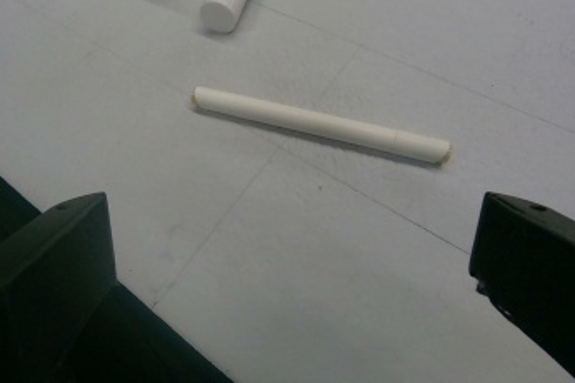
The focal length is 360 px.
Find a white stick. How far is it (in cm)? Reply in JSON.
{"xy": [402, 144], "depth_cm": 19.1}
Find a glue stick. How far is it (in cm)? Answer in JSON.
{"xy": [222, 7], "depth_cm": 23.4}
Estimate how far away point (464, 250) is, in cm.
17.3
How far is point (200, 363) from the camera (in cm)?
16.4
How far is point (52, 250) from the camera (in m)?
0.067
